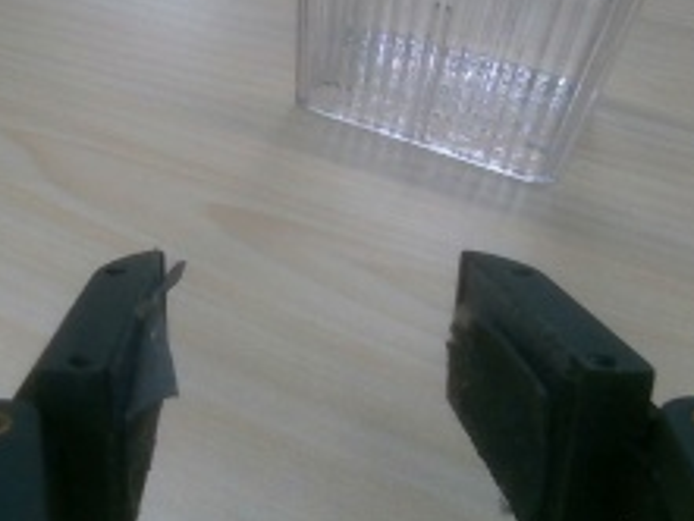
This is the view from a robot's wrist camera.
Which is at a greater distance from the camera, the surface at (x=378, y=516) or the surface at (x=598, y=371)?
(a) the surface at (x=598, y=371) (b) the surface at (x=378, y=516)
(b)
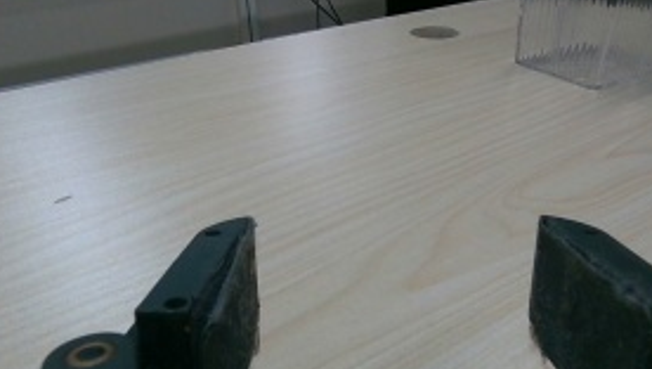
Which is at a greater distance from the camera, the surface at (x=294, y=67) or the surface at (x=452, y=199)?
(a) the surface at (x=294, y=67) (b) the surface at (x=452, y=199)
(a)
